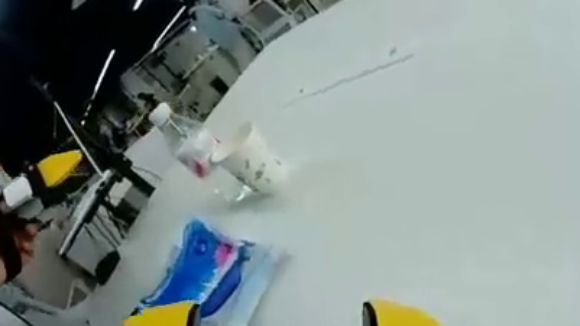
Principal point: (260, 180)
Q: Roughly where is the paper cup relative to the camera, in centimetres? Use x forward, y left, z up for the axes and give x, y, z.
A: (36.2, 3.4, 1.4)
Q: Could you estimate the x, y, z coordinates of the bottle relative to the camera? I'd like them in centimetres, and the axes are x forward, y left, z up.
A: (39.5, 11.1, 3.5)
